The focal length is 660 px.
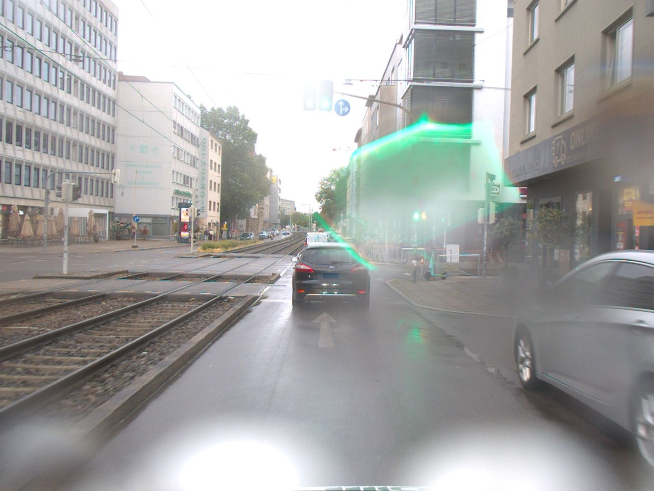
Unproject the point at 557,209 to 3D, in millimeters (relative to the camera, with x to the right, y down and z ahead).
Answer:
(6722, -1006, 19109)

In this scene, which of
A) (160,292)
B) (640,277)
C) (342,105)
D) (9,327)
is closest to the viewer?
(640,277)

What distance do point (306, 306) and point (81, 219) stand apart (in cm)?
6318

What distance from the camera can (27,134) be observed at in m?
60.5

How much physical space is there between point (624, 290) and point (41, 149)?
218 ft

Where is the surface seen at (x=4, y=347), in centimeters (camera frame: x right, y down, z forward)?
(-476, 143, 987)

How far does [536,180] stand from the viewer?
22022 mm

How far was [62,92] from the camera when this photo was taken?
226 ft

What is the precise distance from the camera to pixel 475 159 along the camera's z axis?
135ft

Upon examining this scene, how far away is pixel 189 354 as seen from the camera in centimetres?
843

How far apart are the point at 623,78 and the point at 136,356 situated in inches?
478

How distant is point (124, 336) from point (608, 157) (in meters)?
11.2

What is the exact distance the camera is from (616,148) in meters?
14.2

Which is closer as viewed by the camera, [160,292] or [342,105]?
[160,292]

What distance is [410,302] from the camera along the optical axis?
17.1 m

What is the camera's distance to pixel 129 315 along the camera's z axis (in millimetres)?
14329

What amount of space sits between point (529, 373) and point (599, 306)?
1721 millimetres

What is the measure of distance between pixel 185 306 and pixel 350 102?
34.0 feet

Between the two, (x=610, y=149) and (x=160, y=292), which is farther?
(x=160, y=292)

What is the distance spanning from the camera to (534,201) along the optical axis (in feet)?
76.7

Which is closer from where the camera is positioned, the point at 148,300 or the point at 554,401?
the point at 554,401

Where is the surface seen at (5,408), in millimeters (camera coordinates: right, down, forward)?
(-3157, 1522, 6574)

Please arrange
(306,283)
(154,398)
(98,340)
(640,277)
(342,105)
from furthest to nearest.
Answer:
(342,105) → (306,283) → (98,340) → (154,398) → (640,277)
